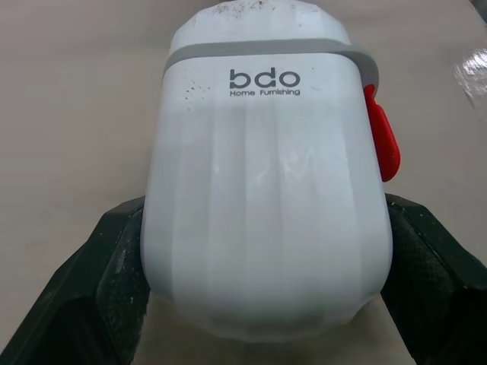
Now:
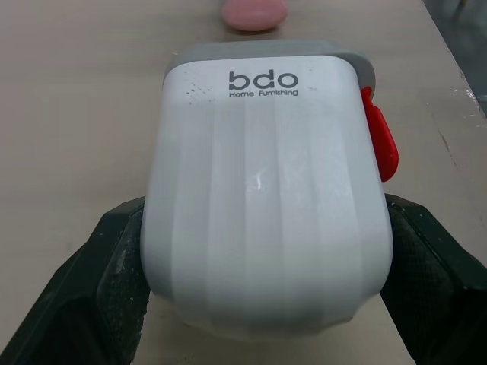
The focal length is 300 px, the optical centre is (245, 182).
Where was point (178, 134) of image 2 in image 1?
moved
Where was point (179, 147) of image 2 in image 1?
moved
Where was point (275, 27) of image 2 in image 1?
out of view
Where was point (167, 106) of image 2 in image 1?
moved
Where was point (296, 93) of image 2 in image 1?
moved
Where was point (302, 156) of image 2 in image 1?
moved
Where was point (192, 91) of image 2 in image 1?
moved
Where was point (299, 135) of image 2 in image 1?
moved
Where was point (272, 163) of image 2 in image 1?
moved
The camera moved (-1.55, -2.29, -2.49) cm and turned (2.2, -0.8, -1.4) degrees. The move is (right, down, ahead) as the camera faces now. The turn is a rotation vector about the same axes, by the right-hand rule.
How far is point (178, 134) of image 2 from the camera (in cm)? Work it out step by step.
Same point in image 1: it moved, so can't triangulate
Depth ≈ 8.0 cm
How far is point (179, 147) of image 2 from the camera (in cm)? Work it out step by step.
Same point in image 1: it moved, so can't triangulate
Depth ≈ 7.7 cm
